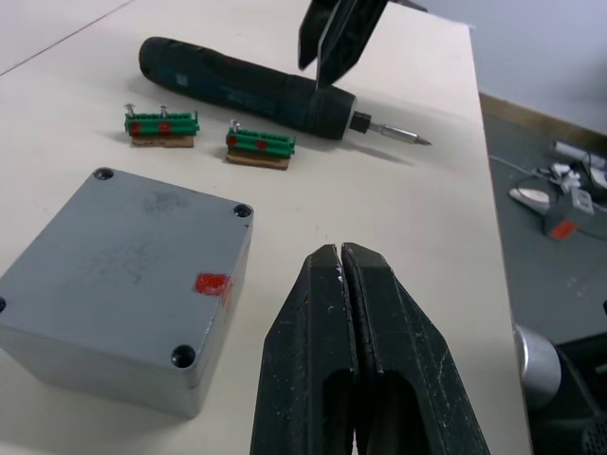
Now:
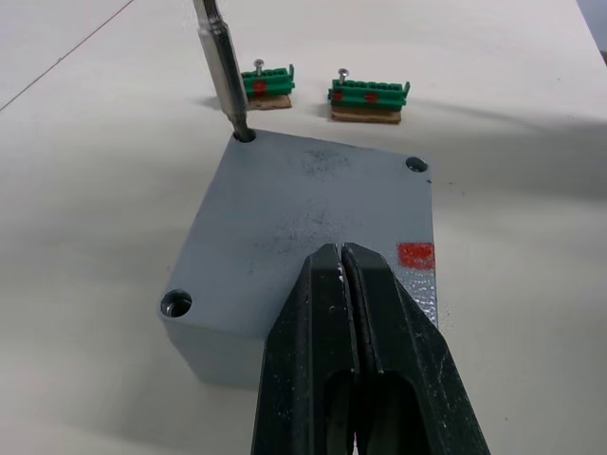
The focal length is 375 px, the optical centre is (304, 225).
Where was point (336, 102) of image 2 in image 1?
[231, 147]
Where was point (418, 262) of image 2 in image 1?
[209, 289]
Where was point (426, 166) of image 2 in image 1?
[251, 212]
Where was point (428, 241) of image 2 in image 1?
[225, 273]
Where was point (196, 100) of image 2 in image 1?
[107, 134]
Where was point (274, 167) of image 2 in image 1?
[118, 202]
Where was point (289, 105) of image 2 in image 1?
[192, 145]
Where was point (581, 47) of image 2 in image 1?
[466, 117]
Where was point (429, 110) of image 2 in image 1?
[317, 160]
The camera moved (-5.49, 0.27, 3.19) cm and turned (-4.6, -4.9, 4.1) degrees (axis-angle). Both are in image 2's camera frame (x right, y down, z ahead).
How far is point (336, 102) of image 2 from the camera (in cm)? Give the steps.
In image 1: (231, 147)
Lens distortion: small
Corrected for the turn = (231, 147) rotated by (4.6, 4.9, -4.1) degrees = (256, 121)
Shift in x = 256 - 336 = -80 px
Pixels from centre = 256 - 304 = -48 px
Depth = (focal length * move right - pixels from centre * move ahead) / shift = (375 * (-5.49) - (-48) * 3.19) / (-80) = (-2058.75 - (-153.12)) / (-80) = -1905.63 / (-80) = 23.8 cm
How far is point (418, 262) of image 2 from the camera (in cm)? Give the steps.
In image 1: (209, 289)
Lens distortion: small
Corrected for the turn = (209, 289) rotated by (4.6, 4.9, -4.1) degrees = (247, 263)
Shift in x = 247 - 418 = -171 px
Pixels from centre = 247 - 304 = -57 px
Depth = (focal length * move right - pixels from centre * move ahead) / shift = (375 * (-5.49) - (-57) * 3.19) / (-171) = (-2058.75 - (-181.83)) / (-171) = -1876.92 / (-171) = 11.0 cm
